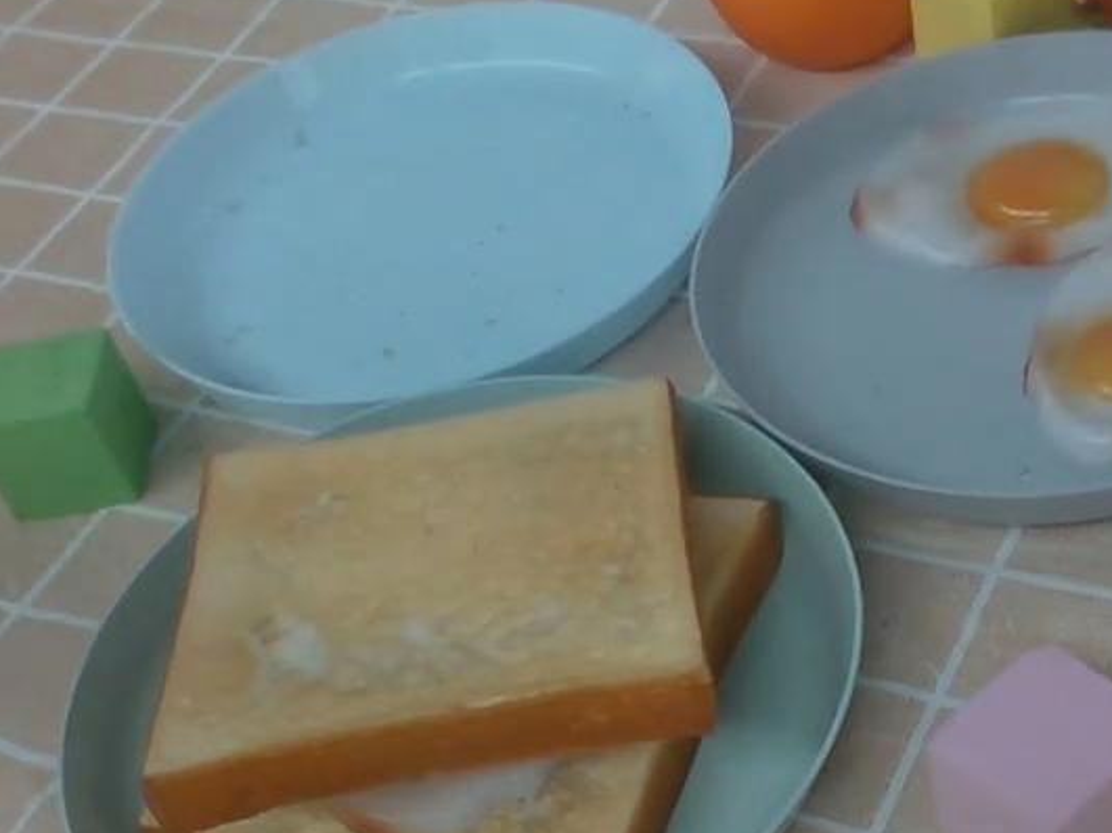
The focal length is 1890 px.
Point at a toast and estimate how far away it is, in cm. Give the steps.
Position in the image: (436, 605)
Opposite edges: (172, 648), (687, 556)
Size in pixels = √((687 - 172)² + (648 - 556)²) = 523 px
Actual size ≈ 11.4 cm
Distance from the camera = focal length · actual size / size in pixels = 1890 · 11.4 / 523 = 41.2 cm
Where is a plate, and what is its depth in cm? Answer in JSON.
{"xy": [863, 344], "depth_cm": 50.5}
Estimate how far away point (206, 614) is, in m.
0.422
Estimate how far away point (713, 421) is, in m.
0.472
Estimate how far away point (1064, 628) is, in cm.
43.2
